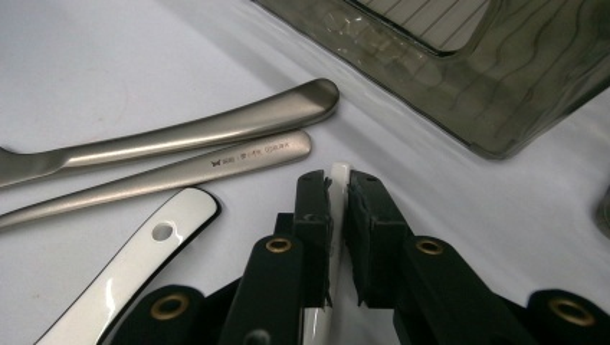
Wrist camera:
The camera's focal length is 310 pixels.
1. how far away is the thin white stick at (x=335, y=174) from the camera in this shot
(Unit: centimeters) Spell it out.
Ten centimetres.
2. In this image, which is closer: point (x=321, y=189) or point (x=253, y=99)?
Point (x=321, y=189).
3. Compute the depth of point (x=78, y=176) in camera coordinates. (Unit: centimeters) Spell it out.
Twelve centimetres.
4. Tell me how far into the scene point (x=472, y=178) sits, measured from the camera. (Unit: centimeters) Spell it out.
Twelve centimetres.
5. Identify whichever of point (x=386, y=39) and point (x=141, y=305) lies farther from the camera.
Point (x=386, y=39).
